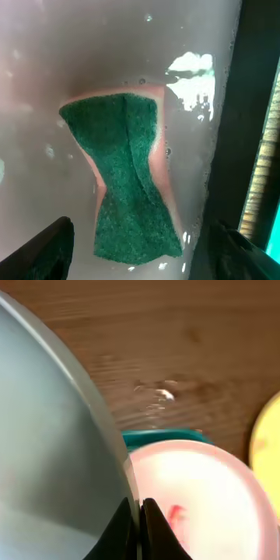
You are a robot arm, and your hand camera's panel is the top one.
Seen from the wrist camera, the green sponge at 124,162 is offset from the fingertips by 0.6 centimeters left.
Compared with the fingertips, the small black-rimmed tray at 253,117 sits off to the side by 5.0 centimeters right.
